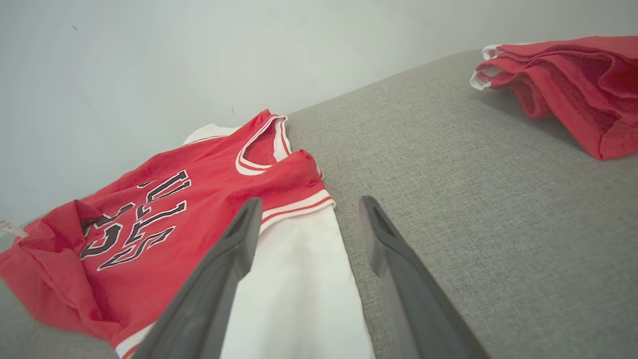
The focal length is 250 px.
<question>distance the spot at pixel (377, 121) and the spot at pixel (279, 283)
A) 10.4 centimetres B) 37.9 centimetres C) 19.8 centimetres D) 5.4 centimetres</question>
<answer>C)</answer>
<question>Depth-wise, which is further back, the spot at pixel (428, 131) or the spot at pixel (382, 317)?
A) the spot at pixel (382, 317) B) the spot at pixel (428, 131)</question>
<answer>B)</answer>
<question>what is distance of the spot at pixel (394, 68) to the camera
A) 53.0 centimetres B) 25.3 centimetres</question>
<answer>A)</answer>
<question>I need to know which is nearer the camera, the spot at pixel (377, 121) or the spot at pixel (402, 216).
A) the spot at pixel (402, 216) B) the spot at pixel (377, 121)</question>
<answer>A)</answer>
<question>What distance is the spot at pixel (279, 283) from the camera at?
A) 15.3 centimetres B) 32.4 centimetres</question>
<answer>A)</answer>
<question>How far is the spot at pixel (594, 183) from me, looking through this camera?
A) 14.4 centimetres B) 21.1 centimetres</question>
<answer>A)</answer>
